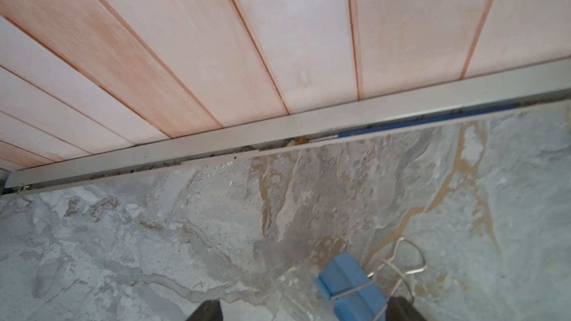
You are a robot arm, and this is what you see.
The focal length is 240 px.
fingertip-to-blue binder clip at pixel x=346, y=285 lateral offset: right: 2 centimetres
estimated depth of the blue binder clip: 13 centimetres
